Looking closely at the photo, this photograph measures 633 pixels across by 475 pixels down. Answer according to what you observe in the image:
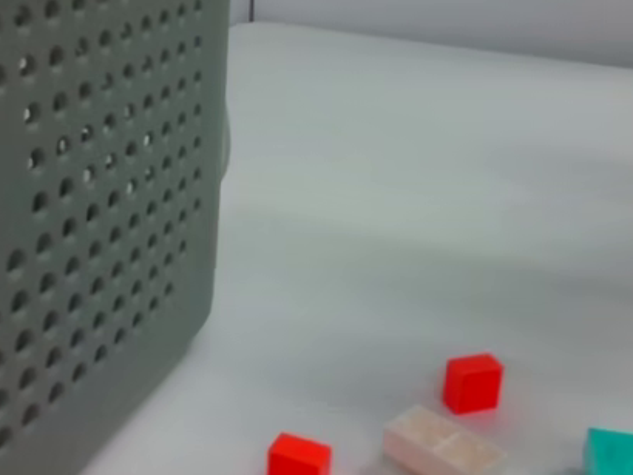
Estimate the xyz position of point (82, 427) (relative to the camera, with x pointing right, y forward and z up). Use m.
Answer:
(-0.062, 0.249, -0.051)

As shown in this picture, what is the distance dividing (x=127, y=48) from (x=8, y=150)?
0.165 feet

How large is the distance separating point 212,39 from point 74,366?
106mm

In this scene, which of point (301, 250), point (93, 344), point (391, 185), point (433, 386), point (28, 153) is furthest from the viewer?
point (391, 185)

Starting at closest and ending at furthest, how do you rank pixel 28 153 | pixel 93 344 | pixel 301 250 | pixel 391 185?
pixel 28 153 → pixel 93 344 → pixel 301 250 → pixel 391 185

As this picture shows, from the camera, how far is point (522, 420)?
0.302 metres

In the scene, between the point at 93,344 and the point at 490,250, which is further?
the point at 490,250

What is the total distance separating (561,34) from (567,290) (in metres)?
0.442

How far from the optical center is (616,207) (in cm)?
47.3

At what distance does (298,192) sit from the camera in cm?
46.9

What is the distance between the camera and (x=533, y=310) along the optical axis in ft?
1.217

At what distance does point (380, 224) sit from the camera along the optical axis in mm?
439

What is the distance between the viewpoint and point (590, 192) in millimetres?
491

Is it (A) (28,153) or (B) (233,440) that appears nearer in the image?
(A) (28,153)

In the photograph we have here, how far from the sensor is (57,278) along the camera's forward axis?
8.76 inches

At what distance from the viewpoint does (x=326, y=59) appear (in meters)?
0.723

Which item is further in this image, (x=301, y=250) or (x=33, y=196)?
(x=301, y=250)

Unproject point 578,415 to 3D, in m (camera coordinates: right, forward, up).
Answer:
(0.084, 0.307, -0.057)

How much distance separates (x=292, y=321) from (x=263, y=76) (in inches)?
13.93

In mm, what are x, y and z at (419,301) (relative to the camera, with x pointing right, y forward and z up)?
(40, 372, -25)

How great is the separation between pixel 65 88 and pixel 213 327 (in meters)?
0.148

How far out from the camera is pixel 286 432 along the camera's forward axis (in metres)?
0.288

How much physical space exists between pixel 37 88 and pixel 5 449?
0.273ft
